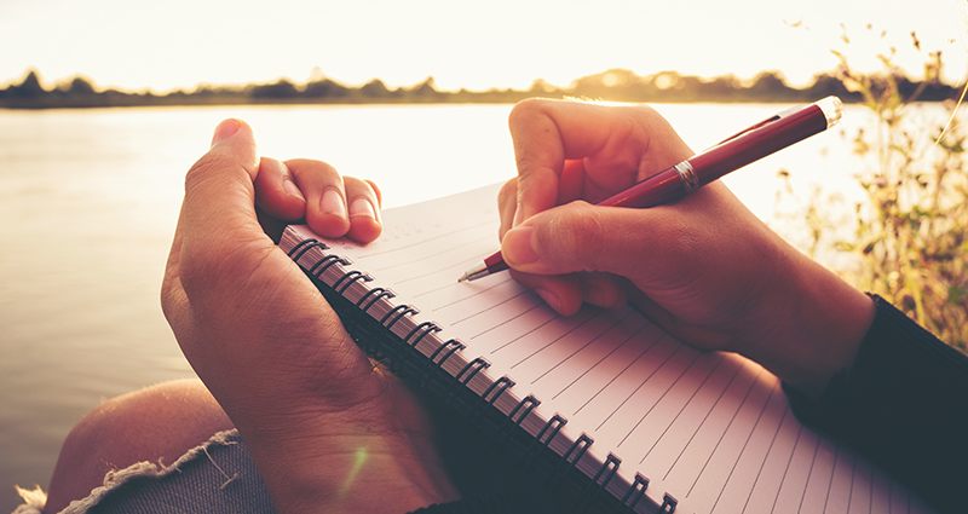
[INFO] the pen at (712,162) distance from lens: 175mm
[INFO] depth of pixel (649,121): 202mm
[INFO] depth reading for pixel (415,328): 143mm
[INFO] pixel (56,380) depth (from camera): 258mm
